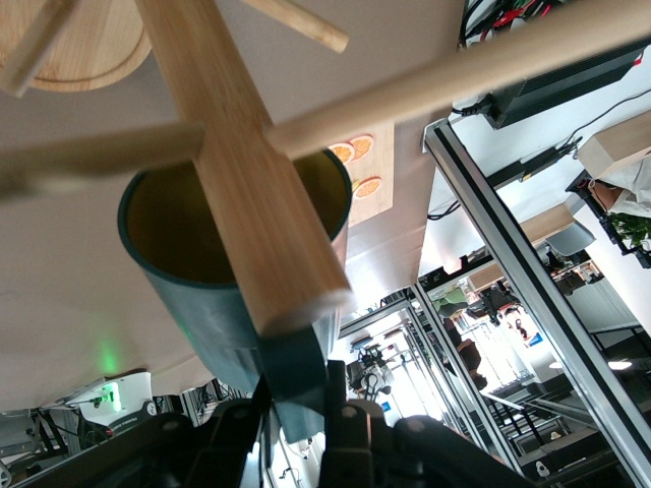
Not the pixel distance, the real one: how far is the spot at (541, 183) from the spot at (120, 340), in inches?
50.2 inches
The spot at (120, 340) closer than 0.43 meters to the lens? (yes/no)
no
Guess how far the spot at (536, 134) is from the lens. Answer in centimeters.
87.2 centimeters
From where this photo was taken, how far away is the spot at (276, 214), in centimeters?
9.5 centimeters
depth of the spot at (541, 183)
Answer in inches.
49.2 inches
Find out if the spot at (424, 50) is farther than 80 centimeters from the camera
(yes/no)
no
